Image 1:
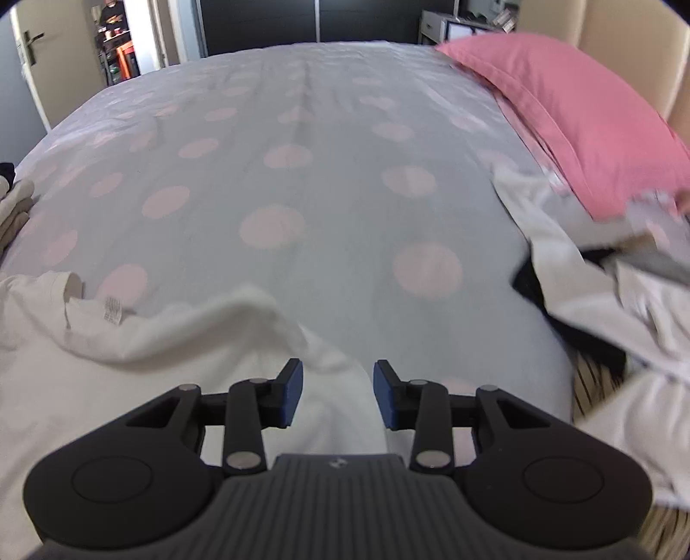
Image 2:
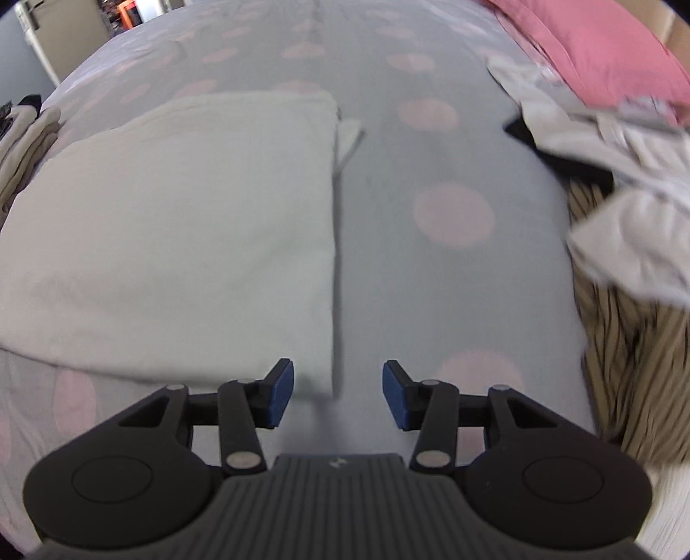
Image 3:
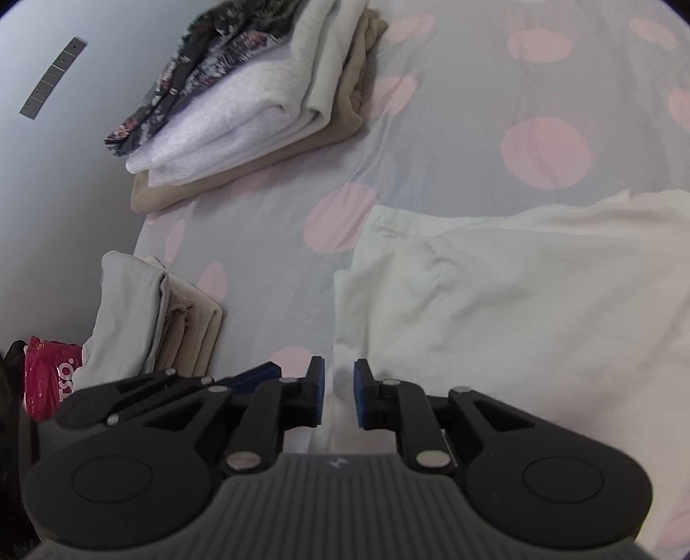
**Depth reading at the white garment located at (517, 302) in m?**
0.15 meters

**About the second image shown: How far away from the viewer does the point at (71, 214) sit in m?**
0.30 meters

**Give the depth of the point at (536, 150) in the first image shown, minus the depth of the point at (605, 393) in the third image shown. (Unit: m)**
0.34 meters

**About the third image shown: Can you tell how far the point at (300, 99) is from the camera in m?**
0.24 meters

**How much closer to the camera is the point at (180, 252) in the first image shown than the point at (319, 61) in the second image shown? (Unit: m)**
0.07 meters

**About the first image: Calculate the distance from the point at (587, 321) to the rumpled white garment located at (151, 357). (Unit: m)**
0.38 meters

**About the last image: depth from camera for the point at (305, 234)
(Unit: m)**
0.30 meters

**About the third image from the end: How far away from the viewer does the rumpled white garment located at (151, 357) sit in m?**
0.24 meters

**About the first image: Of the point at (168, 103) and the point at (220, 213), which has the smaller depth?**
The point at (220, 213)

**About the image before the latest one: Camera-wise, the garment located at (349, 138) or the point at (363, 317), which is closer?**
The point at (363, 317)

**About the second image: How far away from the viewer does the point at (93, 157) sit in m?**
0.33 meters

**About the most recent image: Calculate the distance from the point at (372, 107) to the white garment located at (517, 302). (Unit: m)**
0.26 meters

